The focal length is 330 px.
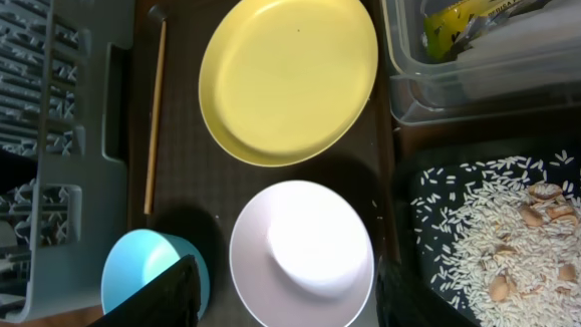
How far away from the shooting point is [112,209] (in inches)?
15.07

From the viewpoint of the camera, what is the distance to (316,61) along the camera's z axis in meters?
0.311

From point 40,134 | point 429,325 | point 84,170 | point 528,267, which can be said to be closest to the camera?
point 429,325

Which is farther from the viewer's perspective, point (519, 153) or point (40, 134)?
point (40, 134)

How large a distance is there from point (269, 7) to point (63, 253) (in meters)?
0.333

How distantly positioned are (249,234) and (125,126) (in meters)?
0.237

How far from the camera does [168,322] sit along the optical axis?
66 millimetres

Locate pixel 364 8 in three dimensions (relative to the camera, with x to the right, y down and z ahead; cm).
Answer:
(6.3, -13.2, 27.8)

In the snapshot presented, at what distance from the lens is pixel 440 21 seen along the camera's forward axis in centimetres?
25.0

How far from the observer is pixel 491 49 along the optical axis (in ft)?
0.749

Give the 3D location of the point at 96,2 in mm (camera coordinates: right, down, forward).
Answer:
(-239, -199, 394)

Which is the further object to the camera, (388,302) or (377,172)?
(377,172)

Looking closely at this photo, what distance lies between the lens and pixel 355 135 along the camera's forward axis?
28.8 centimetres

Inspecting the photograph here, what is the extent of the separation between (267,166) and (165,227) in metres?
0.155

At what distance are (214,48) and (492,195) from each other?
0.953ft

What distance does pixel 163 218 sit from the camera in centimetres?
36.9

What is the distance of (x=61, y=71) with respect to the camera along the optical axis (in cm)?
35.2

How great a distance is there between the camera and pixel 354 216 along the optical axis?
10.40 inches

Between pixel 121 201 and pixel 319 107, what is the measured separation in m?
0.269

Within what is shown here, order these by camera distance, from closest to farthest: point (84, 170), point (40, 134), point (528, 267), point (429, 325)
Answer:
1. point (429, 325)
2. point (528, 267)
3. point (40, 134)
4. point (84, 170)

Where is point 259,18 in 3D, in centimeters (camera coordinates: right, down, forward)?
(-3.3, -15.2, 34.0)

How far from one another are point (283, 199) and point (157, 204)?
0.177 m

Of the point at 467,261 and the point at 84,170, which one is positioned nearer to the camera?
the point at 467,261
